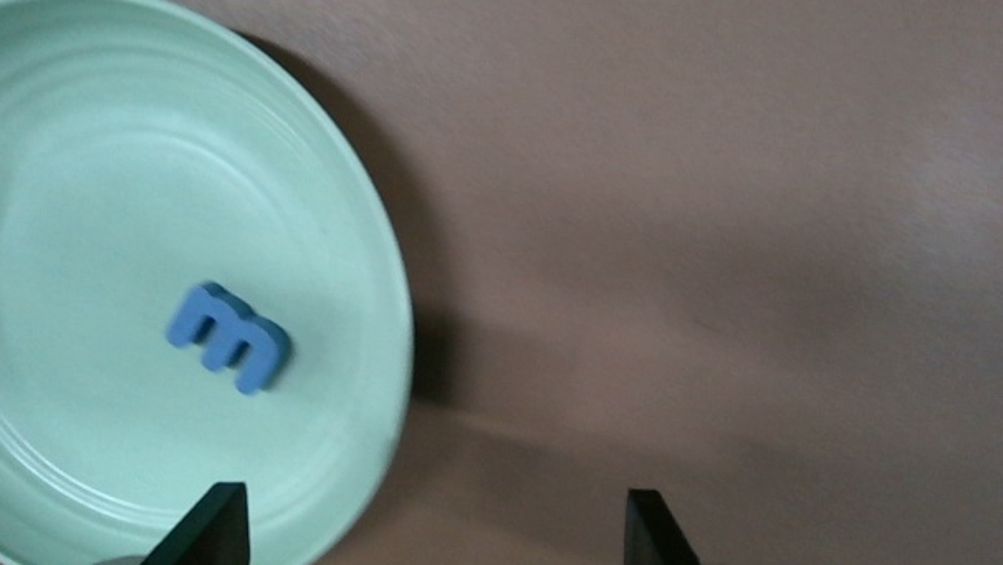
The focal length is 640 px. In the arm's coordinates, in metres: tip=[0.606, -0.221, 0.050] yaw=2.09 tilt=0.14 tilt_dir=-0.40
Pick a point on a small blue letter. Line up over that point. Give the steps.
Small blue letter: pixel (229, 338)
Where the gripper would land: (466, 431)
Error right in the image ≈ -0.076 m
Error up in the image ≈ 0.035 m
Image right, in the arm's axes = (cos(yaw), sin(yaw)) = (cos(2.09), sin(2.09)) = (-0.496, 0.868)
Image up, in the arm's axes = (-sin(yaw), cos(yaw)) = (-0.868, -0.496)
Move = error right × image right + error up × image up = -0.076 × (-0.496, 0.868) + 0.035 × (-0.868, -0.496) = (0.007, -0.083) m
Target = tip + move = (0.606, -0.221) + (0.007, -0.083) = (0.613, -0.304) m
Length of the move = √(0.007² + (-0.083)²) = 0.083 m
Already lined up (within 0.02 m)? 0.083 ≥ 0.02, so no
